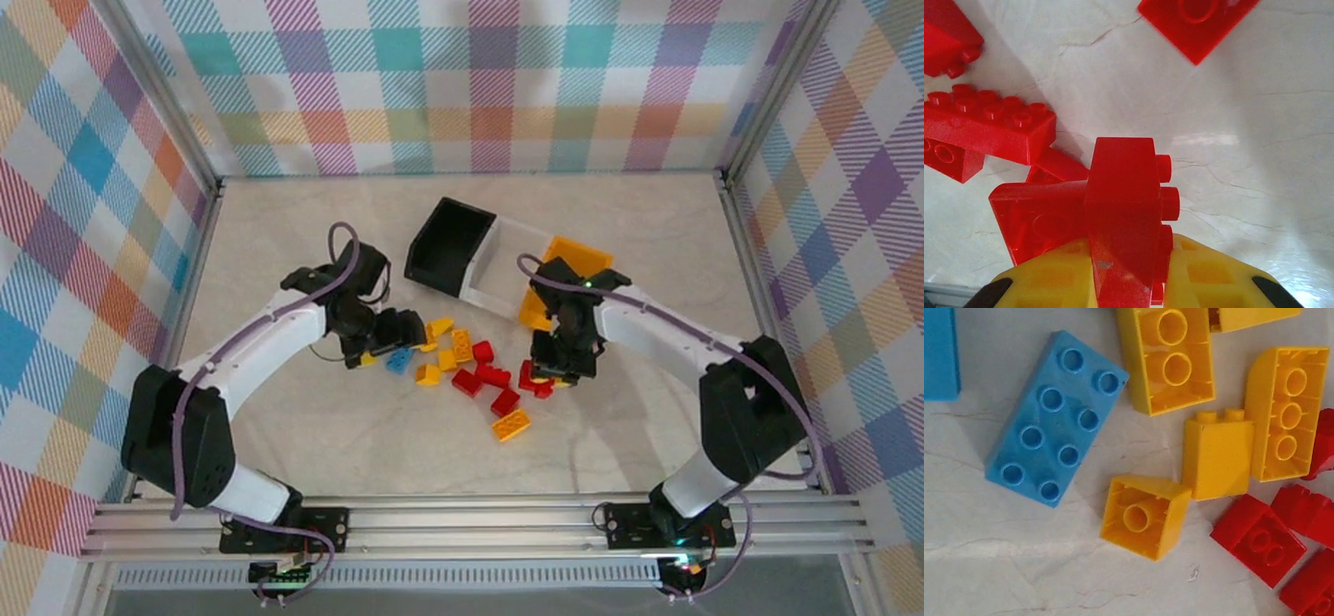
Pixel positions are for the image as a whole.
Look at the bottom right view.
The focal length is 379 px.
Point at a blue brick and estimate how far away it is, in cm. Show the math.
Pixel: (1059, 417)
Opposite edges: (1020, 493), (1093, 349)
Size in the image = sqrt((1093 - 1020)^2 + (493 - 349)^2) = 161 px
Real size: about 6.2 cm
Distance = focal length * real size / size in the image = 379 * 6.2 / 161 = 14.6 cm
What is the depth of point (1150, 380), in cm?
15.5
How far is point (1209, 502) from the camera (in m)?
0.210
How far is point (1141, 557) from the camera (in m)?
0.207
